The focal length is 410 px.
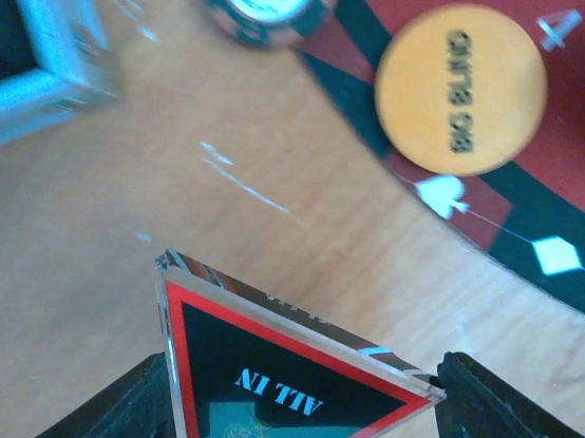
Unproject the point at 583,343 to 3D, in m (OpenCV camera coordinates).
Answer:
(0.097, 0.041, 0.133)

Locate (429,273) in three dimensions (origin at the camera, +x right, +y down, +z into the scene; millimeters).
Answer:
(45, 18, 135)

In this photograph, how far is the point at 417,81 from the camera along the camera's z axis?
12.3cm

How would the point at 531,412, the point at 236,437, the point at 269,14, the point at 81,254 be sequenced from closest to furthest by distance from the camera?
the point at 531,412
the point at 236,437
the point at 269,14
the point at 81,254

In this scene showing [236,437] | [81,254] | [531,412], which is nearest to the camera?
[531,412]

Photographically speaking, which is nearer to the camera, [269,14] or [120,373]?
[269,14]

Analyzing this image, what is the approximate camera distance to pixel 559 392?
0.136 m

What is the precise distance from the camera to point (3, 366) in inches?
6.04

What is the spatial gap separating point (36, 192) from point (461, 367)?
0.470 feet

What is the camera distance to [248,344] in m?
0.081

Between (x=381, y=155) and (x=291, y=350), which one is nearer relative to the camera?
(x=291, y=350)

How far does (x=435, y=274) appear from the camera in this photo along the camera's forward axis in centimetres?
13.5

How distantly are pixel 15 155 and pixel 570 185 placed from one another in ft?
0.599

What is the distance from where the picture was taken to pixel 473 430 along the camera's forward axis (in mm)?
77

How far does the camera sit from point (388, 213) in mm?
134

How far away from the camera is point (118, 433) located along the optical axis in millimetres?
70

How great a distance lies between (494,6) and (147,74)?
0.358 feet

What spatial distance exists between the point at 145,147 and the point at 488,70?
0.110 meters

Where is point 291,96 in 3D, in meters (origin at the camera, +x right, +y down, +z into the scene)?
(0.000, -0.039, 0.132)

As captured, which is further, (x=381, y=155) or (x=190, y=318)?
(x=381, y=155)

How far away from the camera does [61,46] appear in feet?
0.351

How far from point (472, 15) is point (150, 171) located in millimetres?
111

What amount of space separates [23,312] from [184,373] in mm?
100
